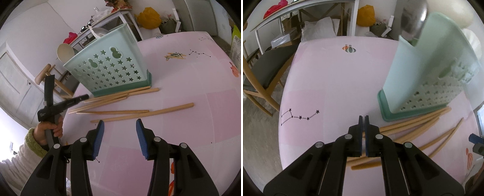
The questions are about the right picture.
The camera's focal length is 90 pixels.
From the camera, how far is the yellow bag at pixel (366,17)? ~41.1 inches
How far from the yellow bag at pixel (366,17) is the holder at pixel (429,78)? ~62.0 inches
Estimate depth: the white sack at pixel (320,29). ~35.1 inches
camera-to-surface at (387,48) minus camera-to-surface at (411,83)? ~7.9 inches
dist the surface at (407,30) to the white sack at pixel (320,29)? ~52.1 inches
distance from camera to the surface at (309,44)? ~9.9 inches
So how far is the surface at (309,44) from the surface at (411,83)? ~13.5 inches
